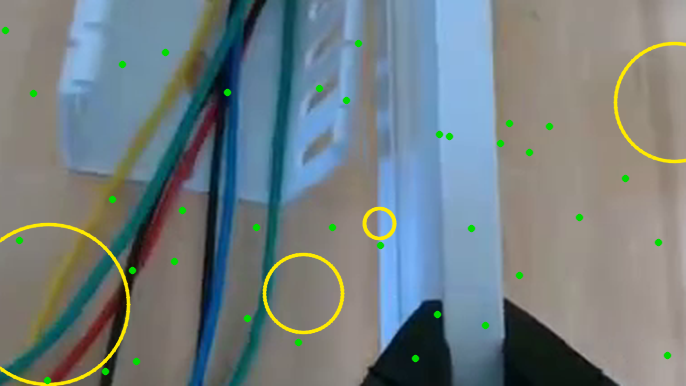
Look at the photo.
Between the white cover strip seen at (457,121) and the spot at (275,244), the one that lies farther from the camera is the spot at (275,244).
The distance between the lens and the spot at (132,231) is 0.140 m.
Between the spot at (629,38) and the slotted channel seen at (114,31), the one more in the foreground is the slotted channel seen at (114,31).
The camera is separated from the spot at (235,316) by 0.143 m.
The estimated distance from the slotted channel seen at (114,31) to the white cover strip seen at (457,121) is 0.101 m.
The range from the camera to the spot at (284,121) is 0.162 m.
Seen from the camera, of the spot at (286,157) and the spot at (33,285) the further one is the spot at (286,157).
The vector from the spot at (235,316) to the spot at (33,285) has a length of 0.042 m.
